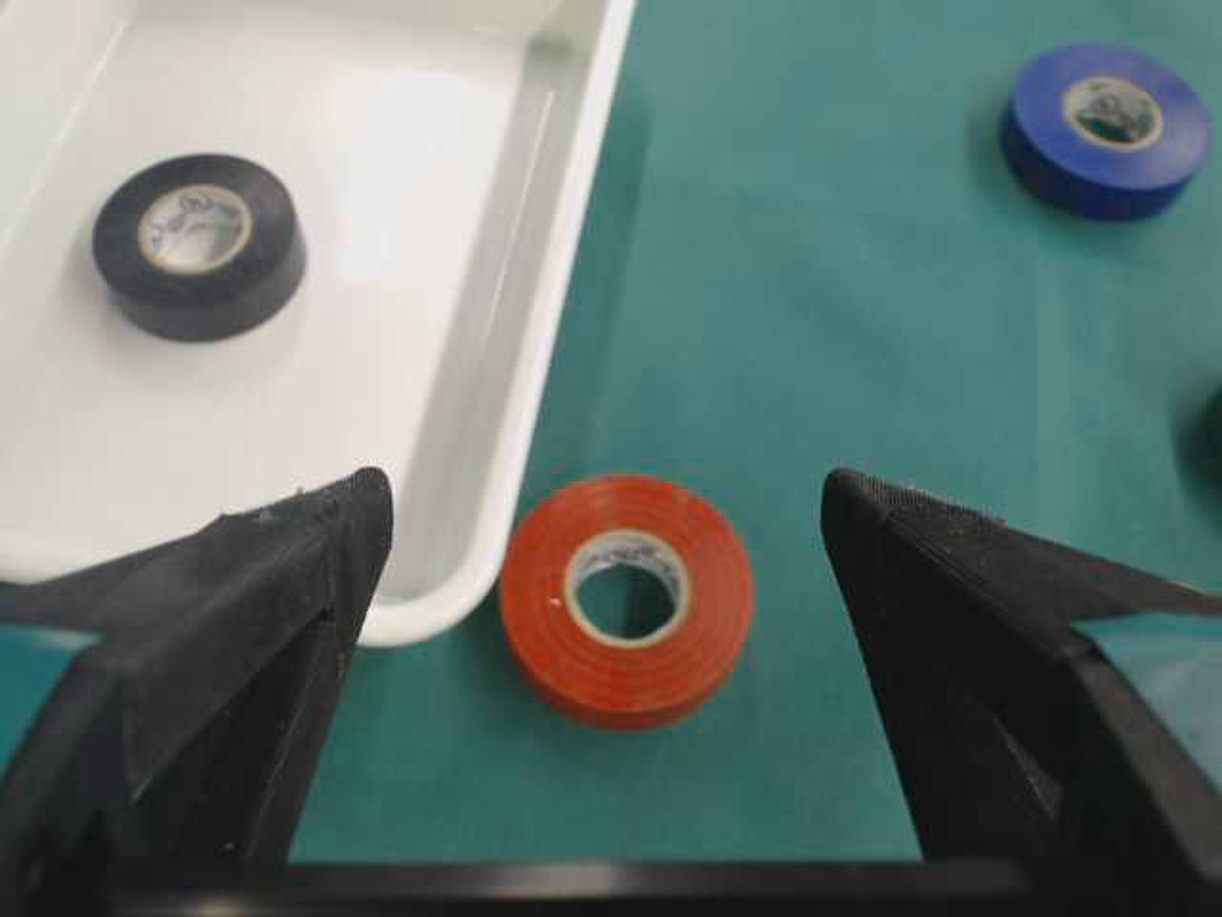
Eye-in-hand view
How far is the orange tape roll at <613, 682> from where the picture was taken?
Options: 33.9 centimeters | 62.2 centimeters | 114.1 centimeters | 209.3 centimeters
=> 33.9 centimeters
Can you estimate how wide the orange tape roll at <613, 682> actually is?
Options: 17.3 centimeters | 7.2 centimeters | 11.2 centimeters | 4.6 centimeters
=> 7.2 centimeters
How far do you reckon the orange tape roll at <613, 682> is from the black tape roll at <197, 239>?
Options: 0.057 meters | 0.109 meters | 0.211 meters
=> 0.211 meters
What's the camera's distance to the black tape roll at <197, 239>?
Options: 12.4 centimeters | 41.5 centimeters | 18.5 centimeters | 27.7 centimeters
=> 41.5 centimeters
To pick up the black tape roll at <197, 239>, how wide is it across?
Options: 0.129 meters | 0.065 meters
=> 0.065 meters
